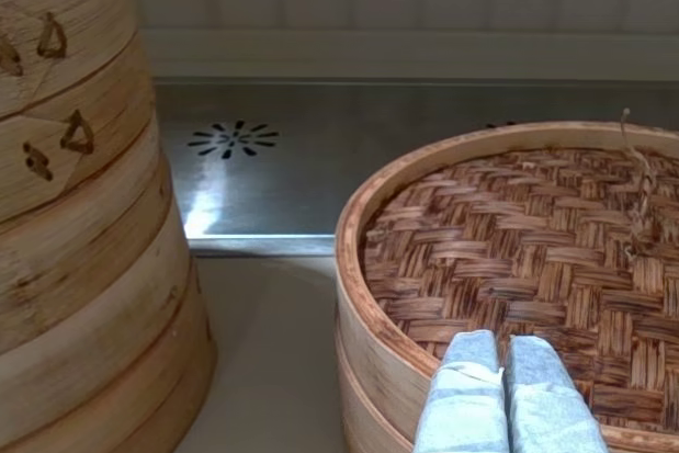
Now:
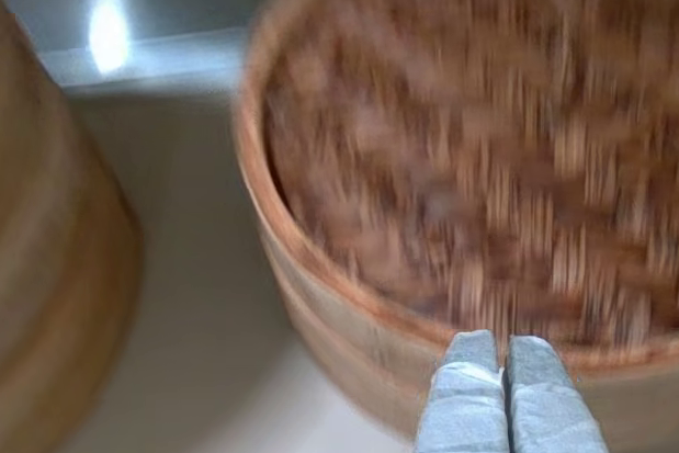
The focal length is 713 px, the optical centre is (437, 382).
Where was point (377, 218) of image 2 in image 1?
[458, 318]
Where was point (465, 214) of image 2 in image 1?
[545, 319]
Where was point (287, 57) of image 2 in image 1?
[390, 201]
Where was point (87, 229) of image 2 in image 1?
[173, 322]
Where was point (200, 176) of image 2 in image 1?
[283, 320]
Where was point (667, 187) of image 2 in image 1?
out of view
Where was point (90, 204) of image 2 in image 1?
[182, 304]
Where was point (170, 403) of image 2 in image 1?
out of view
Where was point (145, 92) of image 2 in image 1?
[249, 253]
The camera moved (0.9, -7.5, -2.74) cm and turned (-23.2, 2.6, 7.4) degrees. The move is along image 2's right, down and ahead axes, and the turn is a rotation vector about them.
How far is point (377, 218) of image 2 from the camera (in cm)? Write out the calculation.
Match in image 1: (458, 318)
Lens distortion: small
With the camera's turn undone = (458, 318) rotated by (23.2, -2.6, -7.4) degrees = (396, -2)
Disparity in y = -2 - 218 = -220 px
Pixels from centre = -2 - 382 = -384 px
Depth = (focal length × move down - pixels from centre × move ahead) / disparity = (713 × (-7.5) - (-384) × (-2.74)) / (-220) = (-5347.5 - 1052.16) / (-220) = -6399.66 / (-220) = 29.1 cm
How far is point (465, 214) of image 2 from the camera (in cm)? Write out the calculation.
Match in image 1: (545, 319)
Lens distortion: small
With the camera's turn undone = (545, 319) rotated by (23.2, -2.6, -7.4) degrees = (493, -13)
Disparity in y = -13 - 214 = -227 px
Pixels from centre = -13 - 382 = -395 px
Depth = (focal length × move down - pixels from centre × move ahead) / disparity = (713 × (-7.5) - (-395) × (-2.74)) / (-227) = (-5347.5 - 1082.3) / (-227) = -6429.8 / (-227) = 28.3 cm
